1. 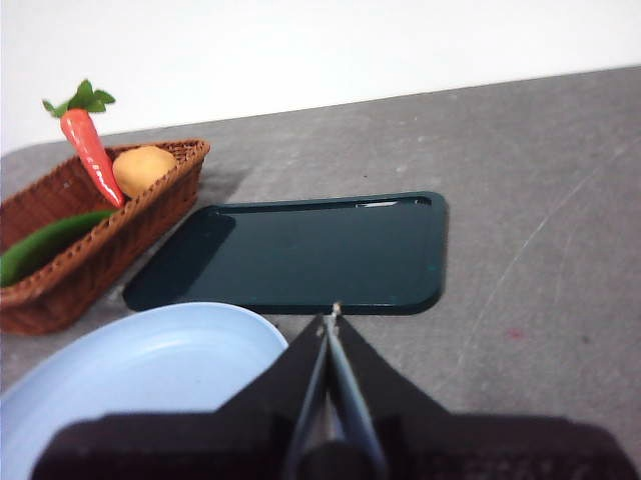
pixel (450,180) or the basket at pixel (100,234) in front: the basket at pixel (100,234)
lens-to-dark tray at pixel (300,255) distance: 39cm
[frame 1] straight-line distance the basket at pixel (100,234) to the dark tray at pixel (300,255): 16cm
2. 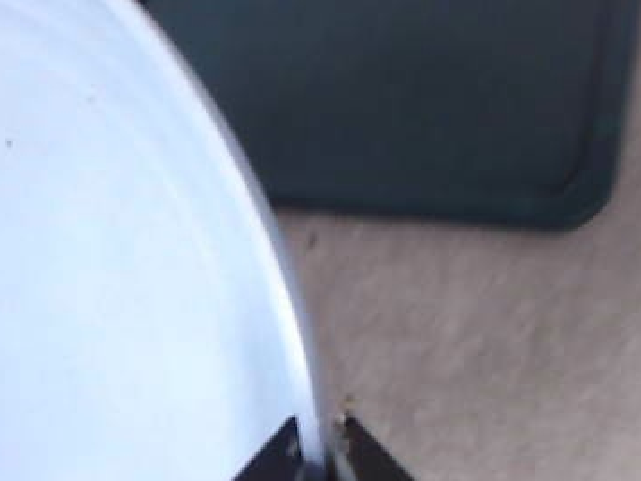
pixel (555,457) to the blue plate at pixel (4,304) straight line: 20cm
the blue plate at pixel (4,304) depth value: 17cm
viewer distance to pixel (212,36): 38cm
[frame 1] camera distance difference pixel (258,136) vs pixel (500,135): 17cm
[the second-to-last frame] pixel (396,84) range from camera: 71cm
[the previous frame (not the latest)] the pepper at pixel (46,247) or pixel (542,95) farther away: pixel (542,95)
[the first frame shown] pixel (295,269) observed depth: 37cm
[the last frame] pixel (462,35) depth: 34cm
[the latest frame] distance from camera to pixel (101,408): 17cm
